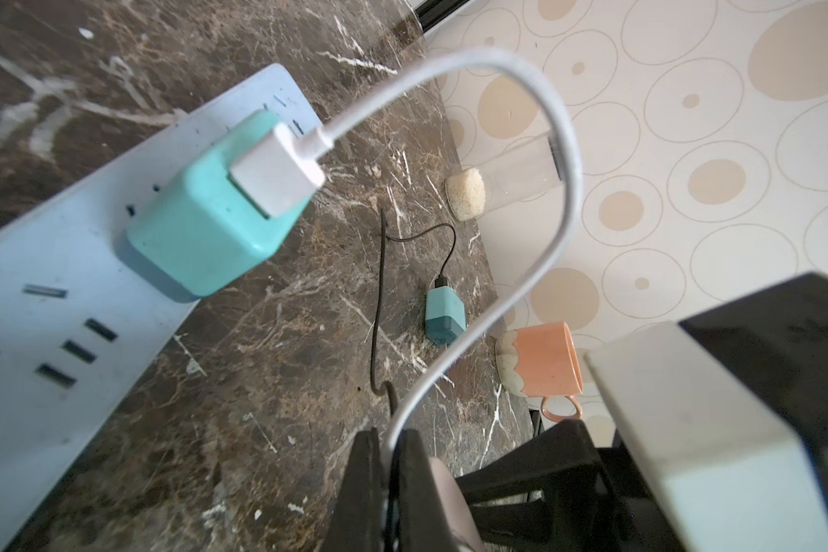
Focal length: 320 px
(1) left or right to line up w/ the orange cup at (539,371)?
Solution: Right
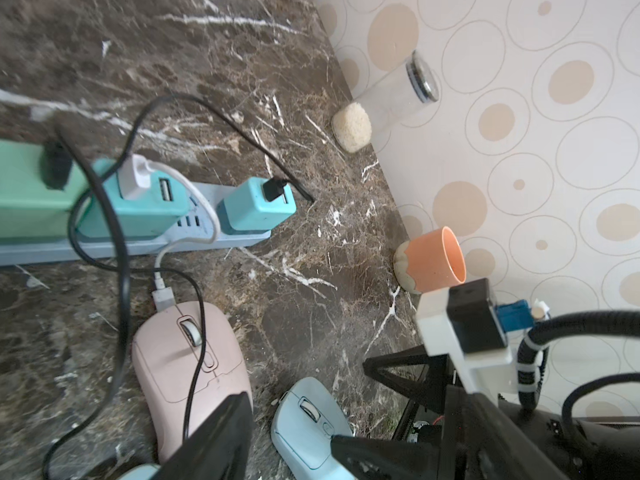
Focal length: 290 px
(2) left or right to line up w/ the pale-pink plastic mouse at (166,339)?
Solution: Left
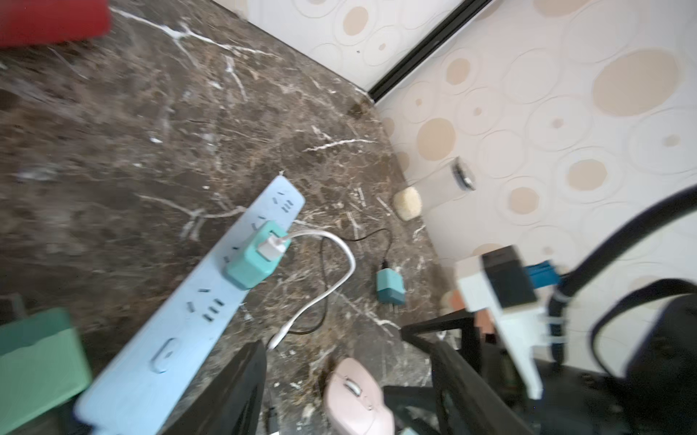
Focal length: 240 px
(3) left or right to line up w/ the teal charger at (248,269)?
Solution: Left
